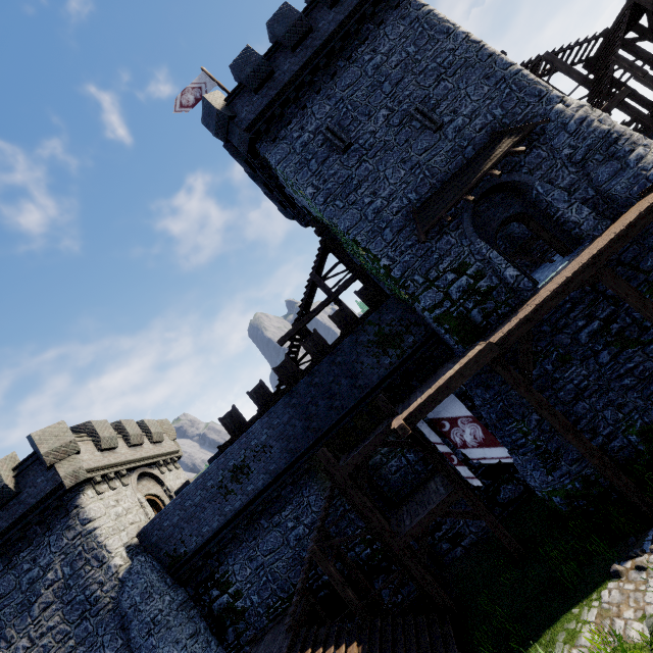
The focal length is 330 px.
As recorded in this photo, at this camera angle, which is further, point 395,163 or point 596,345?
point 395,163

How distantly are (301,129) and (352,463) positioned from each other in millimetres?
15058

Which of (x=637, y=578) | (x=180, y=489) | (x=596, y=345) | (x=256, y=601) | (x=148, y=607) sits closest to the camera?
(x=637, y=578)

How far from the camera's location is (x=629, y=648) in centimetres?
572

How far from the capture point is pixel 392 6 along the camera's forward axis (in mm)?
14883

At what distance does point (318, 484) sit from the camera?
1572cm

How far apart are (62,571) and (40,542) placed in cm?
177

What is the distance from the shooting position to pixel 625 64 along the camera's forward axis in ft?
49.0

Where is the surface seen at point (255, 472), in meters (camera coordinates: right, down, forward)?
(-3.44, 7.10, 15.84)

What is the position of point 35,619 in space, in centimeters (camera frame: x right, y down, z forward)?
(-1278, 1287, 1433)

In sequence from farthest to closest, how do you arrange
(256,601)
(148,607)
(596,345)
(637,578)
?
(256,601) → (148,607) → (596,345) → (637,578)

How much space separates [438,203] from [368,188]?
10.3ft

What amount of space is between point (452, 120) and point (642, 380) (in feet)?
39.5

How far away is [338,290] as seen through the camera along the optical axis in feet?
59.1

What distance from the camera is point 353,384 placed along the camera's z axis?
1562 centimetres

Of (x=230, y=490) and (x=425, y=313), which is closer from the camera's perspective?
(x=425, y=313)

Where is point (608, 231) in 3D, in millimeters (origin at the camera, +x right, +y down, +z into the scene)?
(9613, -3251, 11125)

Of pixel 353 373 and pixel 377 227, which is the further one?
pixel 353 373

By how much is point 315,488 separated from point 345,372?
5720 mm

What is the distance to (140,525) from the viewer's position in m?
17.2

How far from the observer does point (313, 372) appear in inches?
632

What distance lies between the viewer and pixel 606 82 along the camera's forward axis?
15125 millimetres

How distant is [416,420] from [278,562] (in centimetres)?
1103
